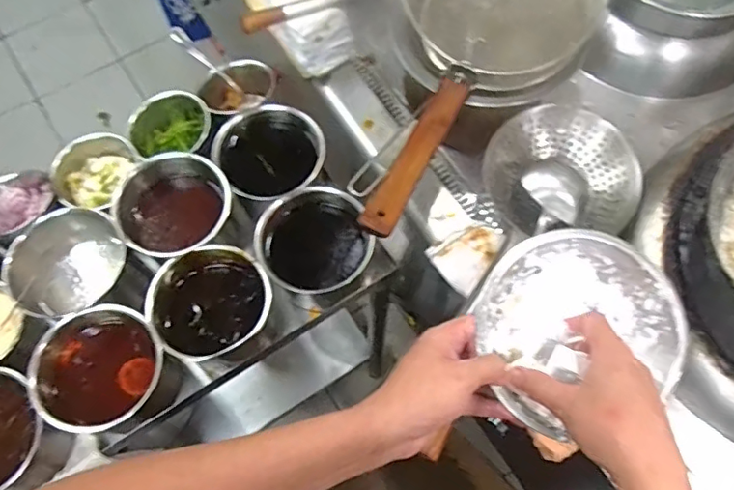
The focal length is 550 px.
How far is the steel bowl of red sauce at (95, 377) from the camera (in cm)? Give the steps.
Endpoints: (27, 369), (161, 369)
Real size: about 17.0 cm
Size in the image = 161 - 27 = 134 px
Depth = focal length * real size / size in the image = 550 * 17.0 / 134 = 69.8 cm
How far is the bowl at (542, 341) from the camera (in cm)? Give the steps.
Endpoints: (493, 392), (684, 310)
Real size: about 17.8 cm
Size in the image = sqrt((684 - 493)^2 + (392 - 310)^2) = 208 px
Depth = focal length * real size / size in the image = 550 * 17.8 / 208 = 47.1 cm
